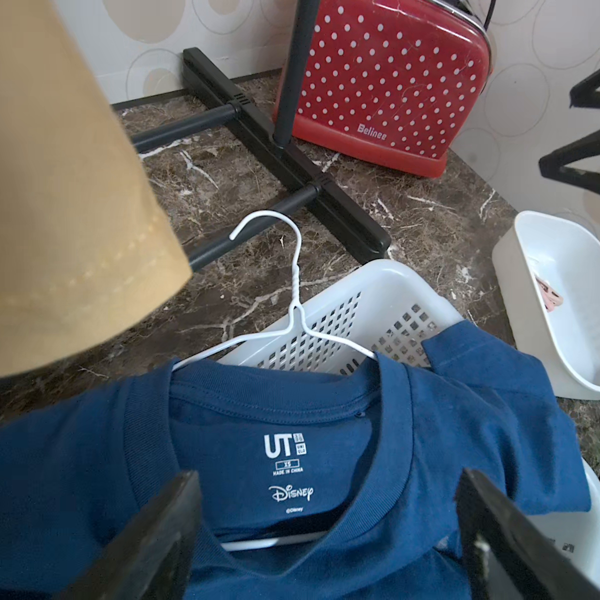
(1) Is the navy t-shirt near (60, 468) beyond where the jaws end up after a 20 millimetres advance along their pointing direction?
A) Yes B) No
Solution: A
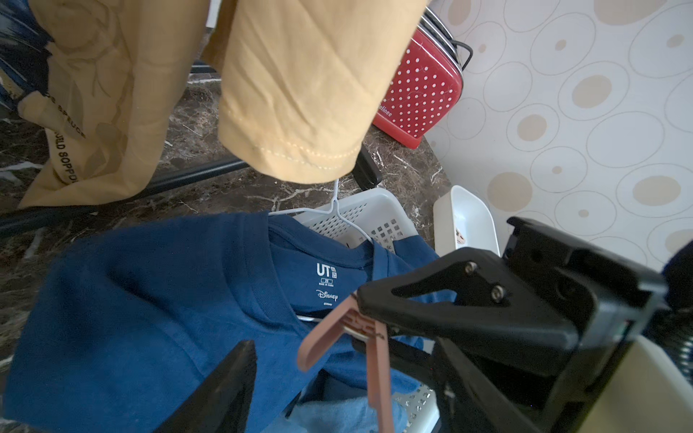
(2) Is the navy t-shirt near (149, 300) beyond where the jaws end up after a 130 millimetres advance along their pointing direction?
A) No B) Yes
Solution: A
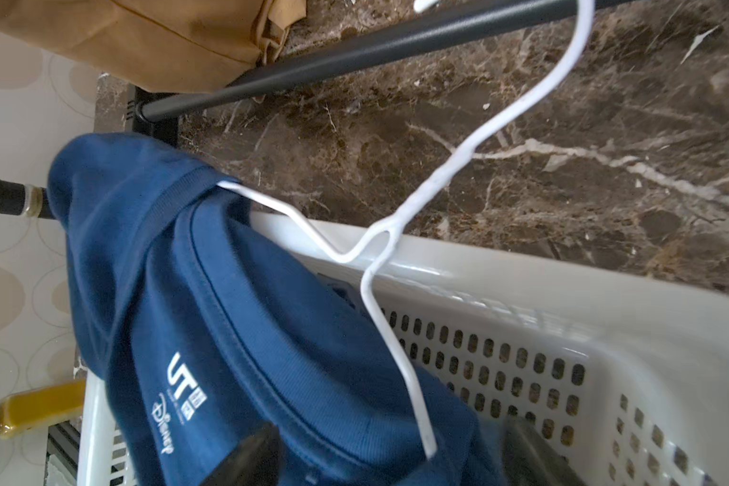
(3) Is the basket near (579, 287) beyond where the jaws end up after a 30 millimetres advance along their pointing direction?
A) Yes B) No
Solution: B
